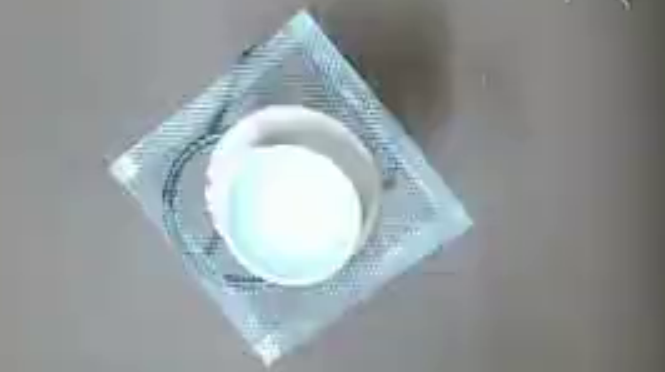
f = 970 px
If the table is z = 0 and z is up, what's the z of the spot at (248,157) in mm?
around 153 mm

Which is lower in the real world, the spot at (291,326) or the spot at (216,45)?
the spot at (216,45)

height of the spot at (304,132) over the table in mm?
around 132 mm

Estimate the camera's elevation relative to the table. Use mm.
around 575 mm

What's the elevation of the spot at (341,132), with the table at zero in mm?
around 131 mm

